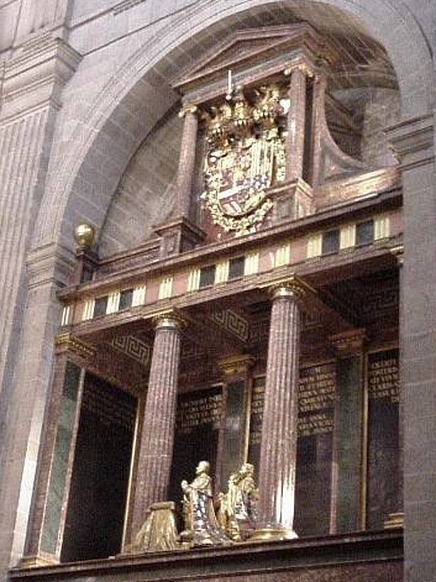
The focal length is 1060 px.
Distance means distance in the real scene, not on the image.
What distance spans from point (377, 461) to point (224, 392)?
11.1 feet

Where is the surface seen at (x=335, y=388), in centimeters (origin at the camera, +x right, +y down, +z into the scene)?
(181, 151, 1637)

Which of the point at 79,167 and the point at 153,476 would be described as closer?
the point at 153,476

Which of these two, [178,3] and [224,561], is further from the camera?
[178,3]

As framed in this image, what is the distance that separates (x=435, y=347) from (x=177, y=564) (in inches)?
172

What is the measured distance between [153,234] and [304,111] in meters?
3.31

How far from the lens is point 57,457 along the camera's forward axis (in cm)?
1653

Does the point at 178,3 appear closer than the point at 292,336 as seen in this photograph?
No

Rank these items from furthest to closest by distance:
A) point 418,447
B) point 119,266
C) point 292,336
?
point 119,266 → point 292,336 → point 418,447

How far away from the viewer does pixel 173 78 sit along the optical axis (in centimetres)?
1886

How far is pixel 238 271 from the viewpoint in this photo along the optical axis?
15.8 metres

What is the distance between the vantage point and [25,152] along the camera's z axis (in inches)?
760

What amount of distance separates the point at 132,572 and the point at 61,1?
37.9 feet

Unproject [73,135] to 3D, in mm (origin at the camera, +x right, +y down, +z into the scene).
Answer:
(-2590, -2788, 19105)

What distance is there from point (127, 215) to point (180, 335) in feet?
12.8

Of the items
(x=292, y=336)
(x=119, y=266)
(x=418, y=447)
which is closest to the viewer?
(x=418, y=447)

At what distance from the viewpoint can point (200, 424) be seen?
18.1m

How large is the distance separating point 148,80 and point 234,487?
302 inches

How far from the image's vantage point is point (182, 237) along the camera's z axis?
16823mm

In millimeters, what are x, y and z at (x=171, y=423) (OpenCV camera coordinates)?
(-687, 1933, 15495)

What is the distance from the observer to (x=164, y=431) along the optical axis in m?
15.4

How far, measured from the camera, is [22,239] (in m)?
18.4

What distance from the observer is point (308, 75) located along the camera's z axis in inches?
666
